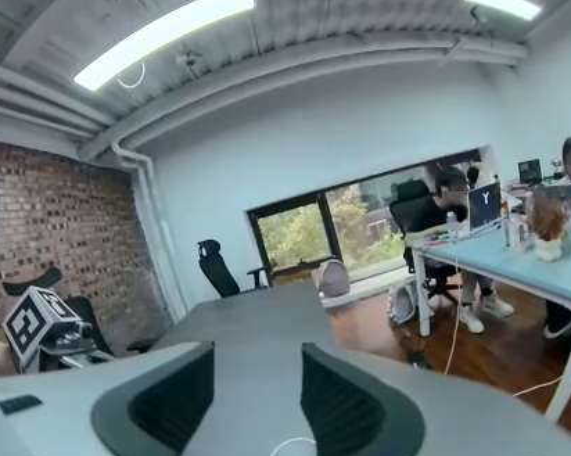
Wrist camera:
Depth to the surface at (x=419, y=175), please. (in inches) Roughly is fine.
Depth: 98 inches.
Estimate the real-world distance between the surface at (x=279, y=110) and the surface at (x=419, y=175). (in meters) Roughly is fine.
Around 1.92 meters, point to point.
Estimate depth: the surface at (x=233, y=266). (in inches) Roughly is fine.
I'd say 93 inches.
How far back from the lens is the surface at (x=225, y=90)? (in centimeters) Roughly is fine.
Roughly 173 centimeters.
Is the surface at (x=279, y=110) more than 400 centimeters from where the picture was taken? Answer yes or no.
no
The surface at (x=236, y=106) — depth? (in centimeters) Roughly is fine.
Roughly 224 centimeters from the viewpoint.
